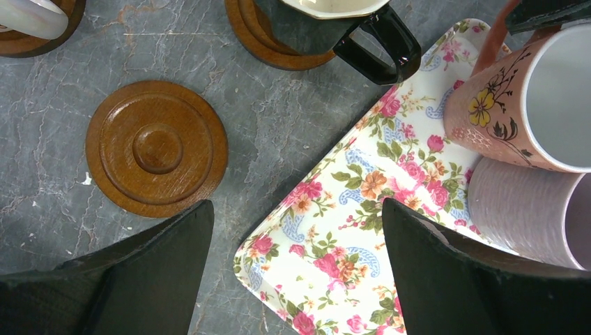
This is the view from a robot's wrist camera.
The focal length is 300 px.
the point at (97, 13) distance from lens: 235 millimeters.
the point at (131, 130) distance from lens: 237 millimeters.
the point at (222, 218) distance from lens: 260 millimeters.
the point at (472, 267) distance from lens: 71 millimeters.
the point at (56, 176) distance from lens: 244 millimeters.
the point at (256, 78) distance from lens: 250 millimeters.
